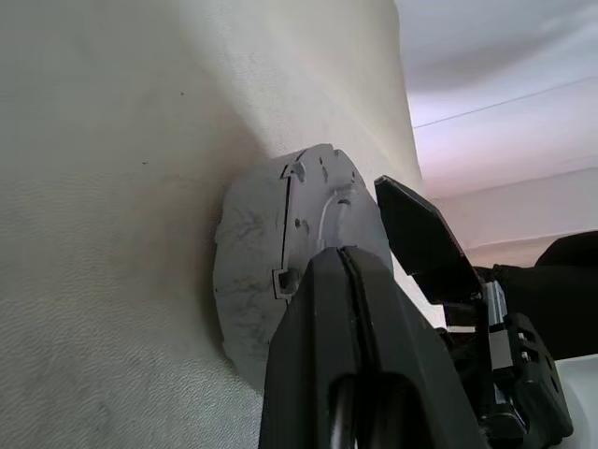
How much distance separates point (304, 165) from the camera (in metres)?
0.114

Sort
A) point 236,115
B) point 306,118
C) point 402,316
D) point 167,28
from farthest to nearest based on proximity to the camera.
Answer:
point 306,118 → point 236,115 → point 167,28 → point 402,316

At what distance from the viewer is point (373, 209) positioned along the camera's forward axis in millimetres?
146

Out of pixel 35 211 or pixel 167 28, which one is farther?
pixel 167 28

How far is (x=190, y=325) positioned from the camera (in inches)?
4.08

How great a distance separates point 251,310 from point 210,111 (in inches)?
2.92

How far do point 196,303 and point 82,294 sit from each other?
34mm

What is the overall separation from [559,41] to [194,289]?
2.533 feet

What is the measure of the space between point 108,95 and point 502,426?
0.156 m

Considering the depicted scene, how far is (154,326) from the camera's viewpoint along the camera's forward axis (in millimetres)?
94

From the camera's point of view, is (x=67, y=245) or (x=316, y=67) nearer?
(x=67, y=245)

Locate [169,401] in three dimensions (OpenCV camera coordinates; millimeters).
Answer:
(-34, 45, 93)

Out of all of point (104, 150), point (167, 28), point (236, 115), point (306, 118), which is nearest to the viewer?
point (104, 150)

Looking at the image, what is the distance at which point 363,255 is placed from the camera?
92mm

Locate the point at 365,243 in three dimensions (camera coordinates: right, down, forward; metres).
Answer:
(0.023, 0.006, 0.136)

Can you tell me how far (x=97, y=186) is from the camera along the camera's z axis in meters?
0.087

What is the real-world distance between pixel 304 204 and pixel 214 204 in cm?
3.4

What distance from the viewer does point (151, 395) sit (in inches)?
3.50

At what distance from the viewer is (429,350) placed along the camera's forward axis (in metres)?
0.064

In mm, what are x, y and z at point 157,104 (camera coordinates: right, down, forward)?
(-44, -36, 110)

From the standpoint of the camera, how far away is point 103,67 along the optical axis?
95 mm

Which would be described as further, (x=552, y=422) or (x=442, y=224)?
(x=442, y=224)

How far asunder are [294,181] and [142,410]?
7.0 centimetres
